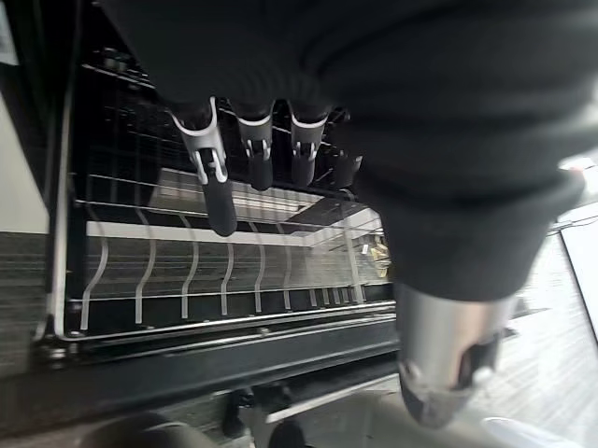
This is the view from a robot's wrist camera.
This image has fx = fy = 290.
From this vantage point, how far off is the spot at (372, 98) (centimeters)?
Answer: 6 cm.
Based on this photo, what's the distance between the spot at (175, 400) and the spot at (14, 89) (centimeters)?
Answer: 31 cm.
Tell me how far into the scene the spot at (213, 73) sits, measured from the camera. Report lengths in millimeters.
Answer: 72 mm.
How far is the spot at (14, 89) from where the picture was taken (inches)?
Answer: 10 in.
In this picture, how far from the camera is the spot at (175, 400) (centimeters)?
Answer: 19 cm.
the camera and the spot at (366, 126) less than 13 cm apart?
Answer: Yep.
